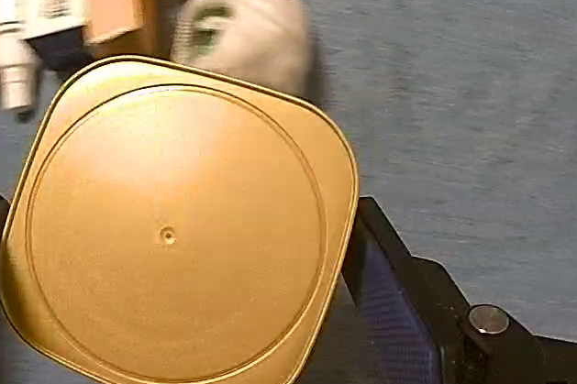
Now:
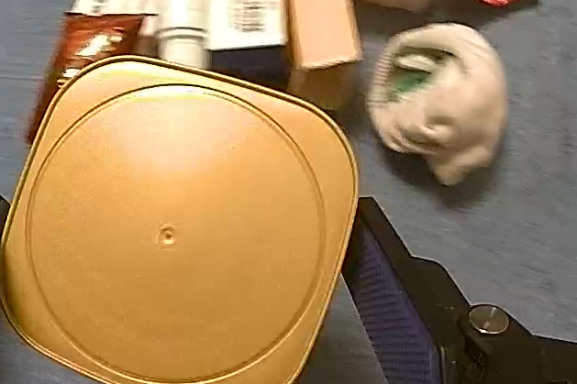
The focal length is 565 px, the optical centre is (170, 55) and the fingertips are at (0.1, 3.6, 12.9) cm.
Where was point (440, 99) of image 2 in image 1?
[218, 55]
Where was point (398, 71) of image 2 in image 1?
[200, 35]
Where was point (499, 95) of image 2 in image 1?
[283, 44]
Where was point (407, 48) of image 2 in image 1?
[203, 10]
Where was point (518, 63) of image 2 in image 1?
[343, 10]
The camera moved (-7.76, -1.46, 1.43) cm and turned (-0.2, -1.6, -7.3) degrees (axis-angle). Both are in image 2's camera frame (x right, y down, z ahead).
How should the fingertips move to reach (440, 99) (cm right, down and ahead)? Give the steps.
Same point in image 1: (218, 55)
Lens distortion: too large to triangulate
Estimated depth ≈ 19.1 cm
Right of the camera ≈ 10.0 cm
Down from the camera ≈ 1.6 cm
Offset = (right, down, depth) − fingertips = (10.0, 1.6, 19.1) − (0.1, 3.6, 12.9) = (9.9, -2.0, 6.2) cm
Would closing now pinch that exact spot? no
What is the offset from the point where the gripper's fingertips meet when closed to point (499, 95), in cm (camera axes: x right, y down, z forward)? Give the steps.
Same point in image 1: (283, 44)
Lens distortion: too large to triangulate
Estimated depth ≈ 18.3 cm
Right of the camera ≈ 12.2 cm
Down from the camera ≈ 1.5 cm
Offset = (right, down, depth) − fingertips = (12.2, 1.5, 18.3) − (0.1, 3.6, 12.9) = (12.1, -2.1, 5.4) cm
Would closing now pinch that exact spot? no
